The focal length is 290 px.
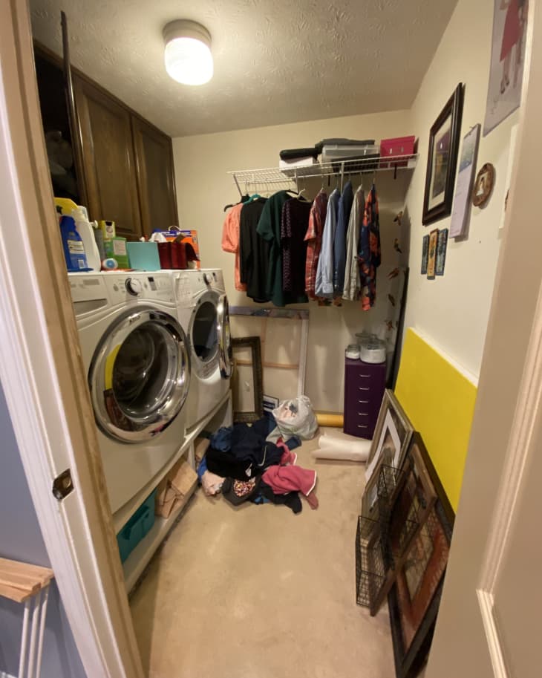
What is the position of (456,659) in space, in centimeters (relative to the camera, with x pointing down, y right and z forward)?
(56, 32, 50)

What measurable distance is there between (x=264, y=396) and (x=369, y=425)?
922 mm

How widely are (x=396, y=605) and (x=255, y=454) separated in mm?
1019

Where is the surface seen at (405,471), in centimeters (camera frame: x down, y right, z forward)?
(60, 61, 130)

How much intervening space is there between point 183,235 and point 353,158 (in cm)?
118

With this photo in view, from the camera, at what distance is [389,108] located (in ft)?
6.63

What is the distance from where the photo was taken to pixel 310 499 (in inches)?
67.3

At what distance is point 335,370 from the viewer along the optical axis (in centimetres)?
257

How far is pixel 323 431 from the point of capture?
2424 millimetres

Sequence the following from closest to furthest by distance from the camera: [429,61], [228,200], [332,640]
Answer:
1. [332,640]
2. [429,61]
3. [228,200]

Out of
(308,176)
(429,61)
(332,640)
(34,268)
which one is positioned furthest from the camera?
(308,176)

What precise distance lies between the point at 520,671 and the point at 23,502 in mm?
872

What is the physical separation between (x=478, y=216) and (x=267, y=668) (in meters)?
1.76

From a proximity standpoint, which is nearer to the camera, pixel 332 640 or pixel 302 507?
pixel 332 640

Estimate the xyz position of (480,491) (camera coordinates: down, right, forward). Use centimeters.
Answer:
(25, 34, 47)

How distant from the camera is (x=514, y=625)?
1.15 ft

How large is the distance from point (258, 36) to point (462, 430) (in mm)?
1922

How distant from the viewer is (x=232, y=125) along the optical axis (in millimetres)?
2238

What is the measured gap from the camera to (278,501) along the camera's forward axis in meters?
1.70

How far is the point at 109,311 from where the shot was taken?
1.05 metres

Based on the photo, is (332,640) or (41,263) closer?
(41,263)

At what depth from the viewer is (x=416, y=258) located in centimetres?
179

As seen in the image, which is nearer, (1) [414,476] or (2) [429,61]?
(1) [414,476]
